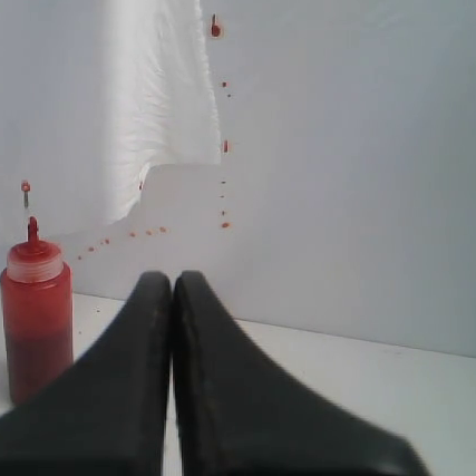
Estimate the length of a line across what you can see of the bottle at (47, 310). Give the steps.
Actual size ≈ 6.9 cm
Edge pixels: (3, 311), (72, 310)
Size in pixels = sqrt((72 - 3)^2 + (311 - 310)^2) = 69 px
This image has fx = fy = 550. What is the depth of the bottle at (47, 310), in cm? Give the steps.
Distance = focal length * actual size / size in pixels = 550 * 6.9 / 69 = 55.0 cm
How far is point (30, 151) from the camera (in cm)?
71.5
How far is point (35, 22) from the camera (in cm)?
63.8
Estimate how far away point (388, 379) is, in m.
0.64
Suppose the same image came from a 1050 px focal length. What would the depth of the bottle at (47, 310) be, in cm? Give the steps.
Distance = focal length * actual size / size in pixels = 1050 * 6.9 / 69 = 105.0 cm
